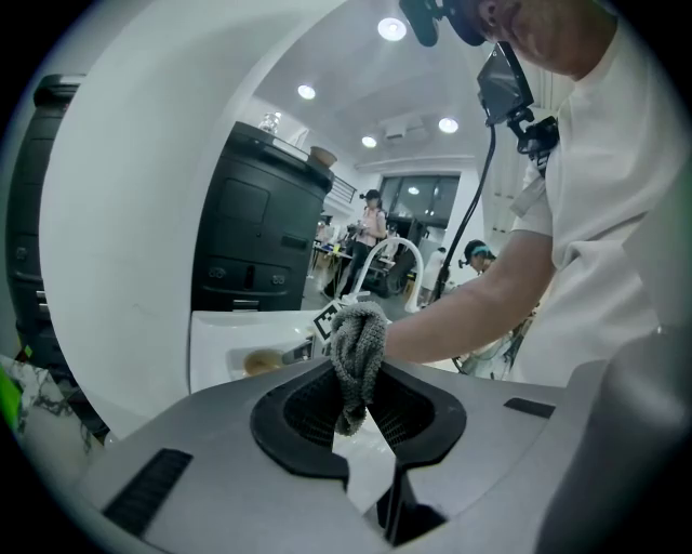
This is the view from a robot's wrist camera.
**Which of these two is further from the camera: point (x=376, y=340), the bowl near (x=262, y=361)? Tell me briefly.**
the bowl near (x=262, y=361)

**Between the grey knitted cloth near (x=358, y=352) and point (x=330, y=147), which is nearer the lens? Tell me briefly.**
The grey knitted cloth near (x=358, y=352) is in front.

**quick check: point (x=418, y=170) or point (x=255, y=311) closer to cam? Tell me briefly.**
Point (x=255, y=311) is the nearer one.

**What's the z-distance of point (x=493, y=234) from the camera? Roughly is fine. Tell me briefly.**
The depth is 3276 mm.

